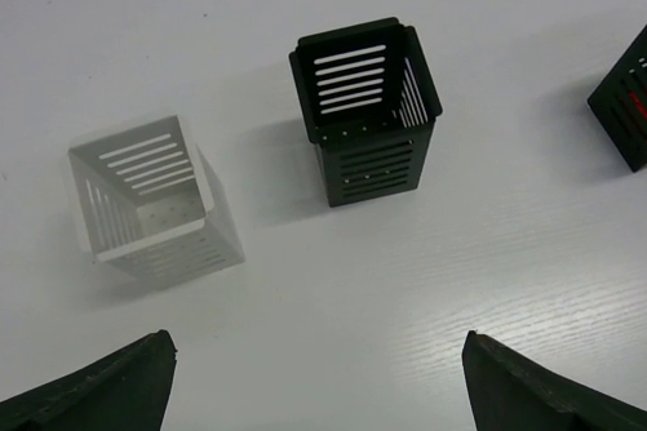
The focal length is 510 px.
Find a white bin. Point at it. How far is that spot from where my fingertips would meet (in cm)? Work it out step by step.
Where the fingertips would meet: pixel (316, 344), depth ≈ 14.9 cm
White bin: pixel (151, 216), depth ≈ 41.8 cm
Forward = object depth - fingertip depth = 41.8 - 14.9 = 26.9 cm
Right of the fingertips ≈ -14.9 cm
Down from the fingertips ≈ -7.3 cm
Distance = √(forward² + right² + down²) = √(26.9² + (-14.9)² + (-7.3)²) = 31.6 cm
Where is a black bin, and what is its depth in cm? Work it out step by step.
Pixel: (369, 103)
Edge pixels: (352, 27), (392, 192)
Apparent span = √((392 - 352)² + (192 - 27)²) = 170 px
Physical span ≈ 12.4 cm
Depth = focal length · physical span / apparent span = 510 · 12.4 / 170 = 37.2 cm
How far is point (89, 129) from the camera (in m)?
0.441
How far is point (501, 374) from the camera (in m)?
0.116
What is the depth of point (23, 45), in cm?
46.3
